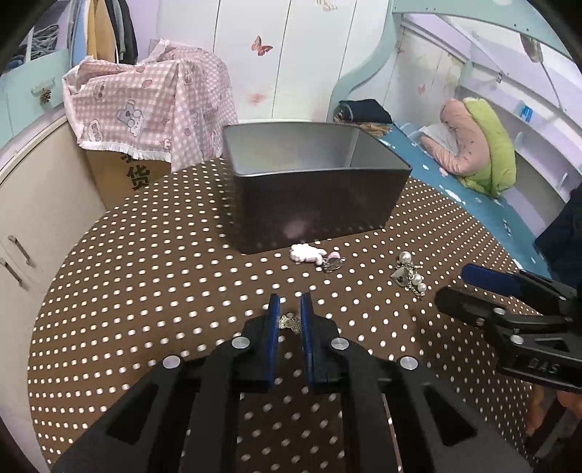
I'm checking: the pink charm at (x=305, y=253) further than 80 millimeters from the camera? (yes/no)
Yes
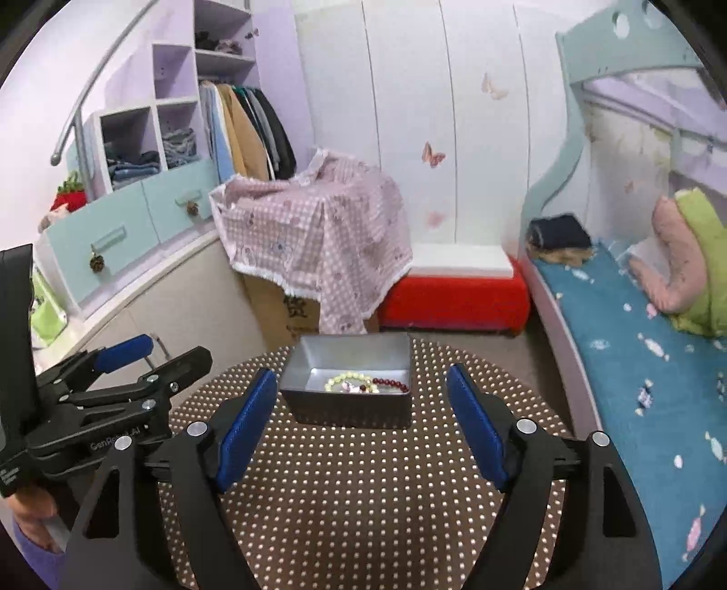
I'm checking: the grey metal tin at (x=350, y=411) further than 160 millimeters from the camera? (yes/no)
Yes
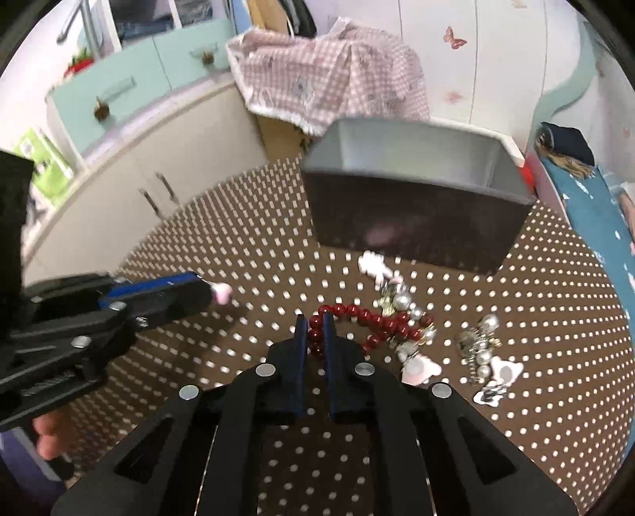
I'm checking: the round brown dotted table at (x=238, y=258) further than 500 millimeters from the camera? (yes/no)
No
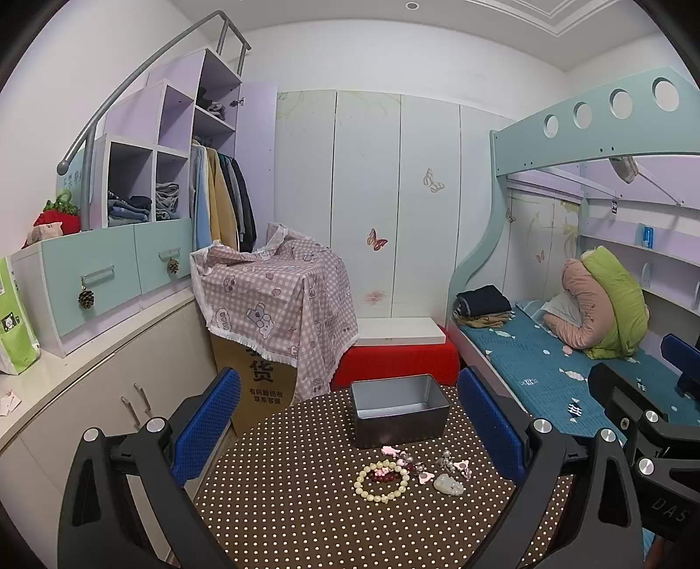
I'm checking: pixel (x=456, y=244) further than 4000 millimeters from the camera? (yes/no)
No
